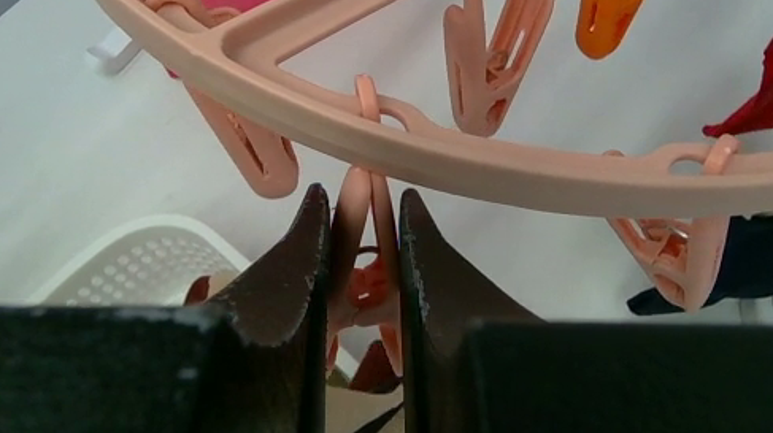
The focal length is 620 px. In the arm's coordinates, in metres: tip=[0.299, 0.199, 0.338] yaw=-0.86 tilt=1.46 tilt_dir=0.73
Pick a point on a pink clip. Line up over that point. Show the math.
Pink clip: at (367, 287)
Going straight down, the gripper lands at: (370, 203)
Error right in the image ≈ 0.001 m
Error up in the image ≈ -0.023 m
Image right, in the arm's axes = (cos(yaw), sin(yaw)) = (cos(-0.86), sin(-0.86)) = (0.652, -0.758)
Image up, in the arm's axes = (-sin(yaw), cos(yaw)) = (0.758, 0.652)
Move = error right × image right + error up × image up = 0.001 × (0.652, -0.758) + (-0.023) × (0.758, 0.652) = (-0.017, -0.016) m
New position = tip + move = (0.299, 0.199) + (-0.017, -0.016) = (0.282, 0.183) m
Length of the move = √((-0.017)² + (-0.016)²) = 0.023 m
Lined up to begin with (within 0.02 m)? 0.023 ≥ 0.02, so no
